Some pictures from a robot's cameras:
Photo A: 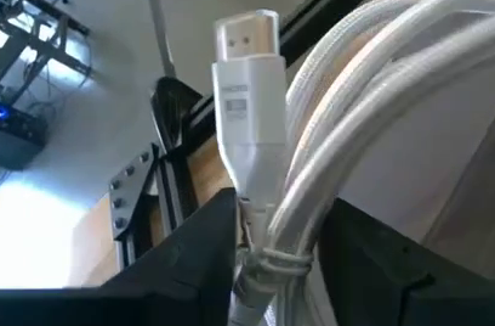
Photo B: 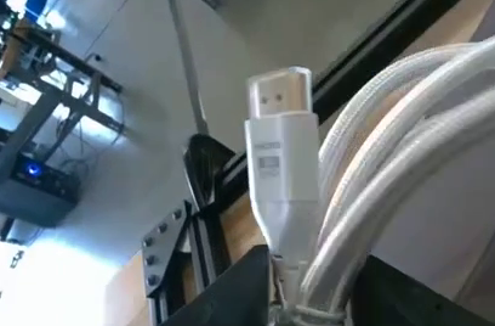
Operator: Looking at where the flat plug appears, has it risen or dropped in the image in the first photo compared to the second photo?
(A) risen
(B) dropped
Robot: A
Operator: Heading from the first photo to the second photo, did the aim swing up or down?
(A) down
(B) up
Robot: B
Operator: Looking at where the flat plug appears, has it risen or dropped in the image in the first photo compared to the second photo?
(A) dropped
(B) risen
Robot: B
